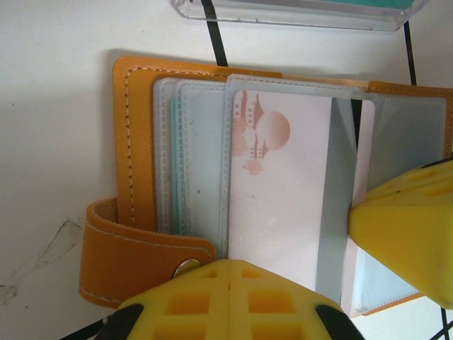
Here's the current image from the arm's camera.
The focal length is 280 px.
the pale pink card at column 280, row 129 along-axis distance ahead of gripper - 2.0 cm
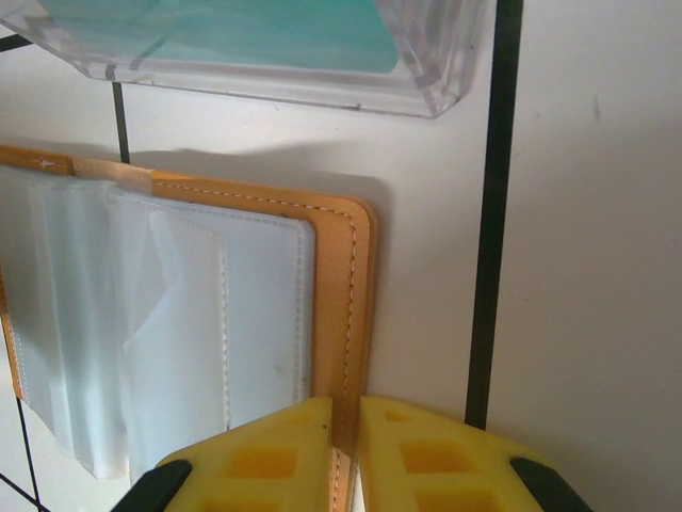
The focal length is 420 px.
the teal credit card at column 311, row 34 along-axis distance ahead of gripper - 0.6 cm
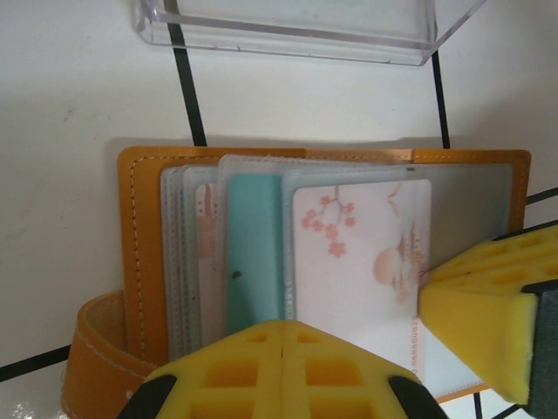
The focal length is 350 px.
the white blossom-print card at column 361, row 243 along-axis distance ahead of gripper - 2.9 cm
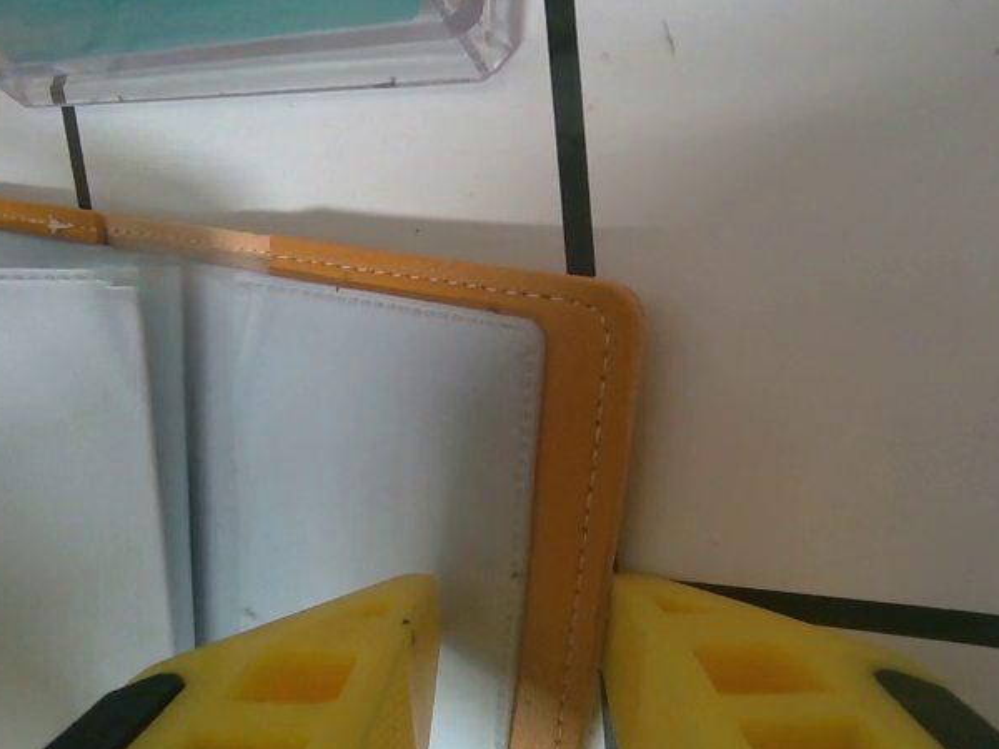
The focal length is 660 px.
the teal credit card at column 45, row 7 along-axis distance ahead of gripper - 4.3 cm
